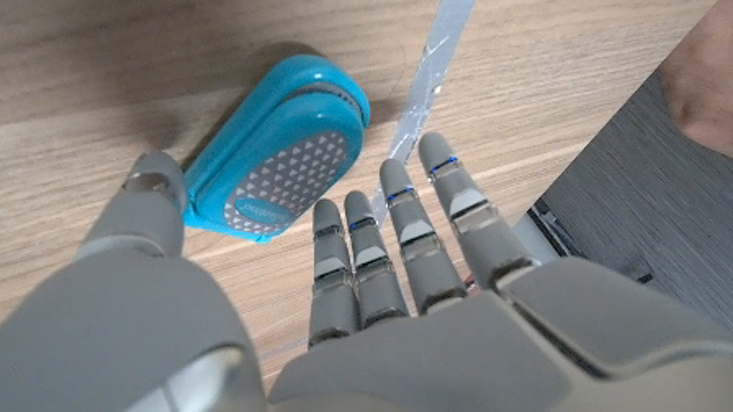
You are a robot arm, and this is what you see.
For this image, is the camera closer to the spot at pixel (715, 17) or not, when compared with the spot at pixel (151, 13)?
No
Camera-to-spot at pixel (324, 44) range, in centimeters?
Roughly 15.0 centimeters from the viewpoint.
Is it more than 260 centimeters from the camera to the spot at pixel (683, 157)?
No
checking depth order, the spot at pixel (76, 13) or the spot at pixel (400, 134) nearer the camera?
That would be the spot at pixel (76, 13).
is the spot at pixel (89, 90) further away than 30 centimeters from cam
No
